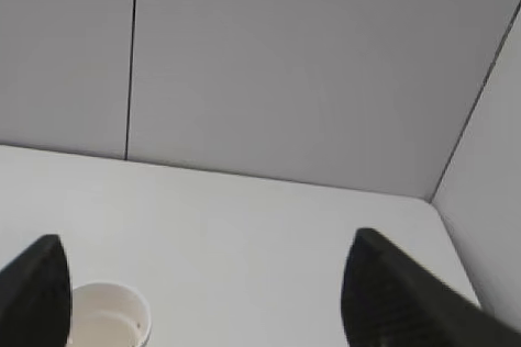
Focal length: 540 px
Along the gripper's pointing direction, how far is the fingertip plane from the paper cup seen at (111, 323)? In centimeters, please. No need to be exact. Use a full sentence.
Moving straight along its axis, the tool tip reaches the level of the paper cup seen at (111, 323) after 21 cm.
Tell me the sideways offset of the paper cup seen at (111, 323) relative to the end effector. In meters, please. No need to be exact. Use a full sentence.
The off-center distance of the paper cup seen at (111, 323) from the gripper centerline is 0.07 m left.
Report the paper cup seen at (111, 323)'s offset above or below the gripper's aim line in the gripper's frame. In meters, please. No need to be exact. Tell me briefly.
It's 0.19 m down in the gripper's frame.
